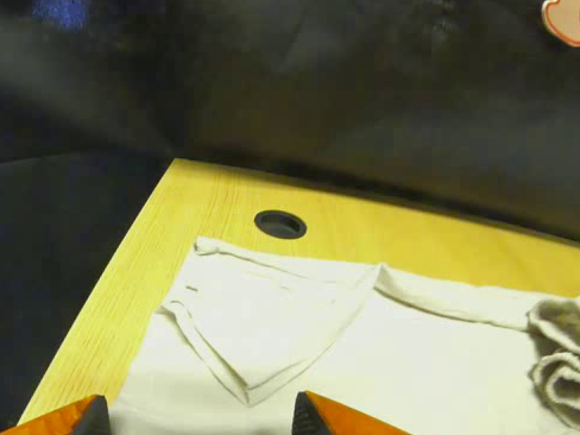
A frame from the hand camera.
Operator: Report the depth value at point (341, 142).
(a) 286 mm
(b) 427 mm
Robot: b
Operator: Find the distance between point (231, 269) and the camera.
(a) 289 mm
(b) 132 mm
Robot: a
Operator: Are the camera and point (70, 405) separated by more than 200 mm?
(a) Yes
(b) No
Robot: b
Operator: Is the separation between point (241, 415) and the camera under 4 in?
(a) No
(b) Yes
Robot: a
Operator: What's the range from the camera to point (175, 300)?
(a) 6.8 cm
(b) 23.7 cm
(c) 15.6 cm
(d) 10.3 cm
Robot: b
